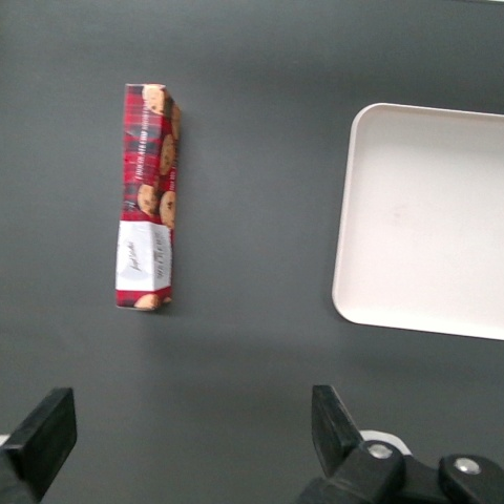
Input: Is the gripper to the left or right of the box at pixel (146, 197) in the image?
Output: right
Input: Tell me: right or left, which direction moves the gripper toward the tray at pixel (449, 214)?
Output: right
Input: gripper needs to back off from the tray at pixel (449, 214) — up or down in the frame?
Output: down
Input: Can you tell me whether the gripper should move up or down in the image to get closer to the box at pixel (146, 197)?
Output: up
